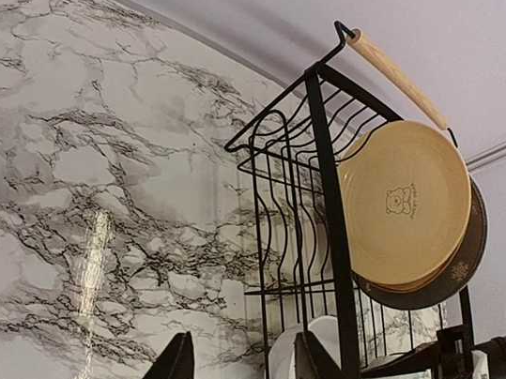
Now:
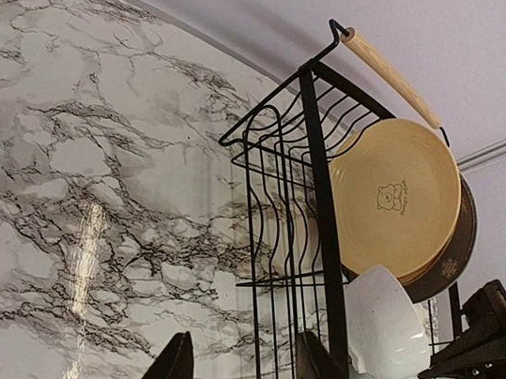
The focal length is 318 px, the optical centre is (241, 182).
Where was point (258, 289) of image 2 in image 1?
[267, 297]
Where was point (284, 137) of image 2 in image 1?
[291, 142]
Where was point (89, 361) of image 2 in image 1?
[96, 373]
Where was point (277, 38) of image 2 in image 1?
[281, 42]
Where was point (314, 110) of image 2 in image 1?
[321, 114]
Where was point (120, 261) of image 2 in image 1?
[126, 271]
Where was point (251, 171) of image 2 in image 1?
[257, 177]
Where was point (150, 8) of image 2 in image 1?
[151, 13]
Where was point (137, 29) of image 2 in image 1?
[140, 35]
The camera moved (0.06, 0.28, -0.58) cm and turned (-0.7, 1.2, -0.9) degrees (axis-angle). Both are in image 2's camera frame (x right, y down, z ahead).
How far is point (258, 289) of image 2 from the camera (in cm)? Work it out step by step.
In image 1: (267, 297)
Lens distortion: too large to triangulate
Estimated depth ~ 34.6 cm
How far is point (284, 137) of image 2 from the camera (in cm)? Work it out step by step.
In image 1: (291, 142)
Lens distortion: small
With the camera's turn undone = (291, 142) rotated by (0.7, -1.2, 0.9) degrees = (285, 139)
Shift in y = 139 - 137 = 2 px, too small to triangulate
Estimated depth ~ 47.1 cm
